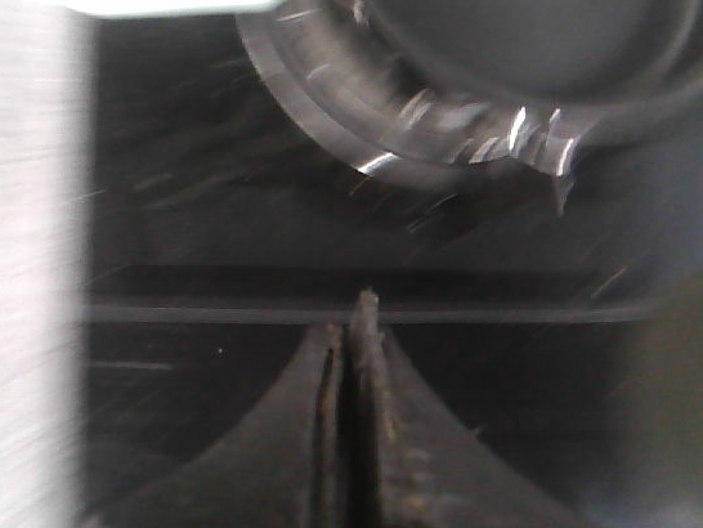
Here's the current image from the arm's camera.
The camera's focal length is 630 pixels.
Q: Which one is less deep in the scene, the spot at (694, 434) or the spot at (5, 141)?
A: spot at (5, 141)
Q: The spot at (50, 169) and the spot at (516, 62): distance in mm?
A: 178
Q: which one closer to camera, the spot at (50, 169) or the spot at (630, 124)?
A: spot at (630, 124)
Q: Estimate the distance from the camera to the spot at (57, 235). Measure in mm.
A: 239
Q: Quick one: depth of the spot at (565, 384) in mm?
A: 269
